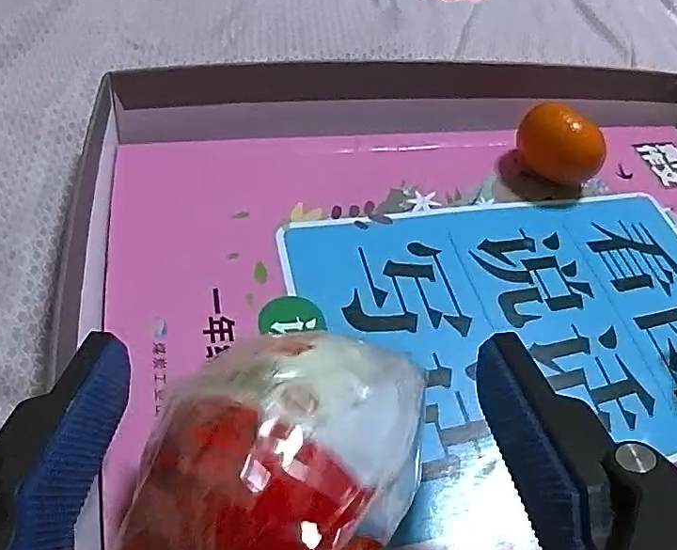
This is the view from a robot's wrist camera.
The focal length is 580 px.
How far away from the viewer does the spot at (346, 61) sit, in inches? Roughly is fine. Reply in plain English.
The spot at (346, 61) is at a depth of 9 in.
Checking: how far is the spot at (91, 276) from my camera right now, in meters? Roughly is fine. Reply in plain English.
The distance from the camera to the spot at (91, 276) is 0.16 m.
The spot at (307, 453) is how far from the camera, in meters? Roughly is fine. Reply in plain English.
The estimated depth of the spot at (307, 453) from the camera is 0.09 m.
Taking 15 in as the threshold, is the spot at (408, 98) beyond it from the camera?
No.
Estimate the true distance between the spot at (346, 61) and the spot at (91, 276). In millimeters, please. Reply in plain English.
The real-world distance between the spot at (346, 61) and the spot at (91, 276) is approximately 130 mm.
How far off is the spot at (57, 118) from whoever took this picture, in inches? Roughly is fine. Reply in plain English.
The estimated depth of the spot at (57, 118) from the camera is 8 in.
